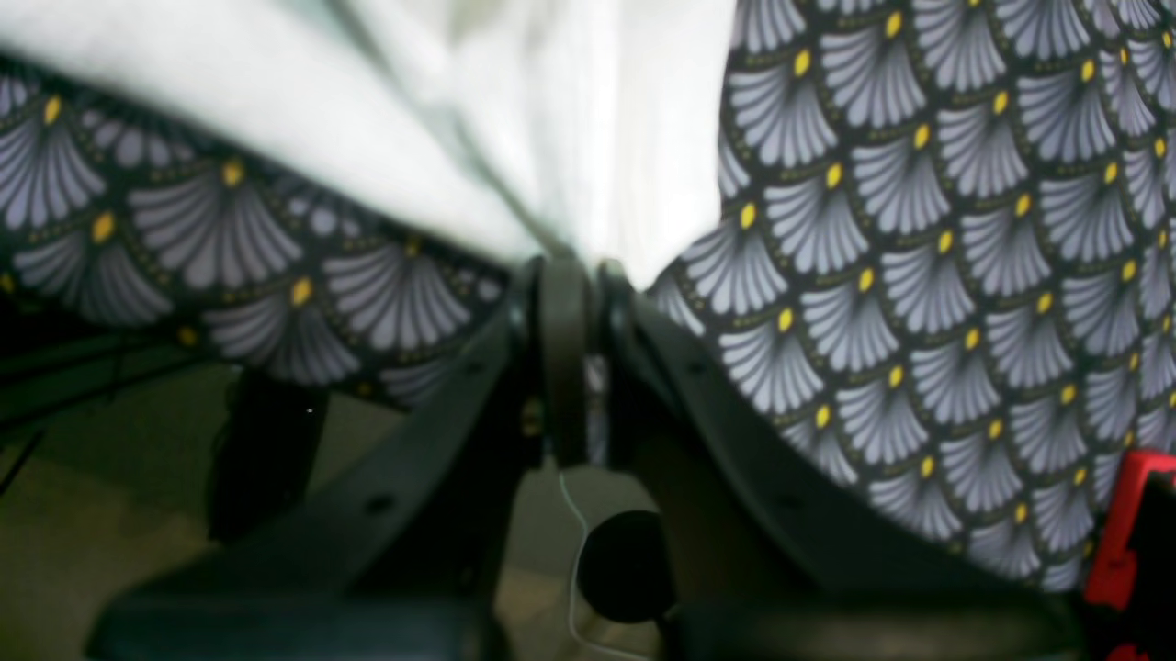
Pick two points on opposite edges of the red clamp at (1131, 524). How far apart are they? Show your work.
Real size ≈ 5.4 cm
Edges: (1108, 605), (1153, 452)
Apparent size = √((1153 − 1108)² + (605 − 452)²) = 159 px
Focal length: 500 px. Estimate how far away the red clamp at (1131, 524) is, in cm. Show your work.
Depth = focal length × real size ÷ apparent size = 500 × 5.4 ÷ 159 = 17.0 cm
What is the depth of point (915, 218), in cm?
13.7
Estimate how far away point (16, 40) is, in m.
0.095
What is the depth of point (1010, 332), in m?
0.147
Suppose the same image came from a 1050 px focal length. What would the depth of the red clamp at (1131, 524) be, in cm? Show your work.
Depth = focal length × real size ÷ apparent size = 1050 × 5.4 ÷ 159 = 35.7 cm
